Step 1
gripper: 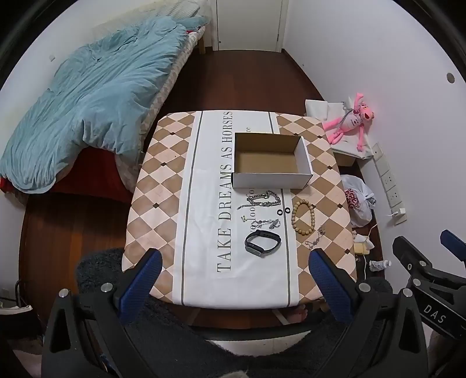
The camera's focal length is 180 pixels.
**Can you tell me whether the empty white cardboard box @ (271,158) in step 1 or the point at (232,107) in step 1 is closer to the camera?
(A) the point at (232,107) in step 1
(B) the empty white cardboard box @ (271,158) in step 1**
(B)

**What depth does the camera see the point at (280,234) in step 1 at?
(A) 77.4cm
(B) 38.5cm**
(B)

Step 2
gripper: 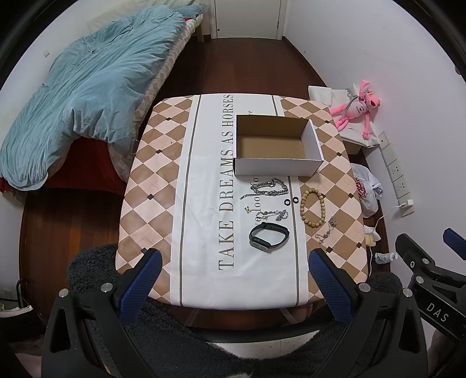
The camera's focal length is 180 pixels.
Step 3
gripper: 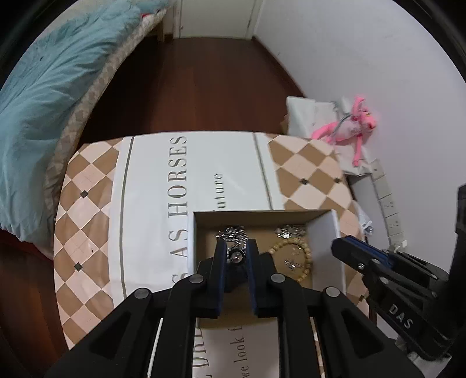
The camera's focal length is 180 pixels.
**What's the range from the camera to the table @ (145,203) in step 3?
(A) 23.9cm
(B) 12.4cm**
(A)

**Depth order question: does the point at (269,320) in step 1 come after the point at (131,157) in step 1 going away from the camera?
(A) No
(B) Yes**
(B)

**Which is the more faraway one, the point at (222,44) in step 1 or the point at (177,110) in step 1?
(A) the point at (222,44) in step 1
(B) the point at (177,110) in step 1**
(A)

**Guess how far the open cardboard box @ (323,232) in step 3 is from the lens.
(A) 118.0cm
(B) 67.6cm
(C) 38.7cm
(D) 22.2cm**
(D)

